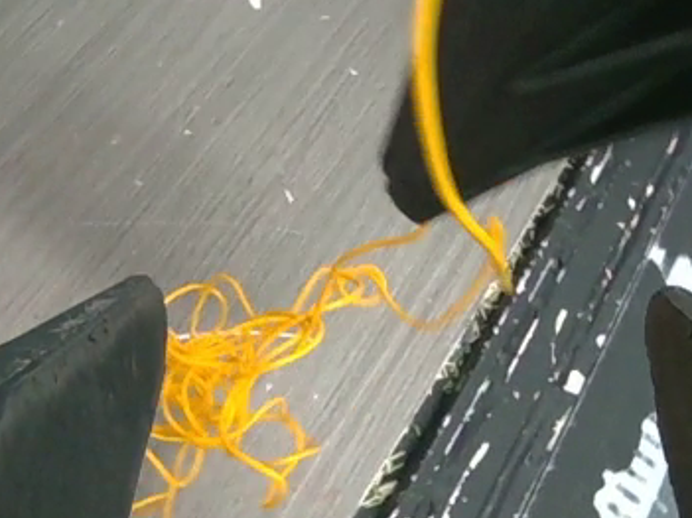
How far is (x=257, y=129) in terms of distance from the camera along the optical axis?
1.410 feet

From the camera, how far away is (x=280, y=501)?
0.40m

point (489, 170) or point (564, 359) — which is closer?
point (489, 170)

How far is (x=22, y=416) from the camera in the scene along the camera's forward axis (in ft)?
0.33

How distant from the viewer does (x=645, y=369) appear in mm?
471

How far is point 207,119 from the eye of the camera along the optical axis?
42.3 cm

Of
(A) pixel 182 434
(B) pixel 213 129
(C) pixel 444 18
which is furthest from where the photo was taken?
(B) pixel 213 129

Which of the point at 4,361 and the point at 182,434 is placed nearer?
the point at 4,361

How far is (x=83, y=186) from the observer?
39.9cm

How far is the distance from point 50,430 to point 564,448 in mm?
381

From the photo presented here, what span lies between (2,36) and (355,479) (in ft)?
0.87

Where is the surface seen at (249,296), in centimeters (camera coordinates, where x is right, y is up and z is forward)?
(-4.5, -1.7, 41.4)

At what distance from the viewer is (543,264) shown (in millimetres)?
466

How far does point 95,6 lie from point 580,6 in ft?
1.11

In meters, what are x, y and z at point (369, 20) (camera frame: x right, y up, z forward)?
(0.014, 0.131, 0.461)

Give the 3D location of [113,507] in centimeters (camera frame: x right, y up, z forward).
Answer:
(-3.3, -3.6, 13.0)

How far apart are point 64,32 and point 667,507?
1.295 ft

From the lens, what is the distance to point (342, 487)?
1.349 ft

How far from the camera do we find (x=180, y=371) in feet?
1.31

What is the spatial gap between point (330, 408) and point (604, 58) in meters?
0.30

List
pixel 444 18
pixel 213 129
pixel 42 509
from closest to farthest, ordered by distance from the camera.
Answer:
pixel 42 509 → pixel 444 18 → pixel 213 129

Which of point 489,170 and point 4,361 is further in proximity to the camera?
point 489,170

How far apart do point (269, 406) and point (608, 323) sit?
0.639ft
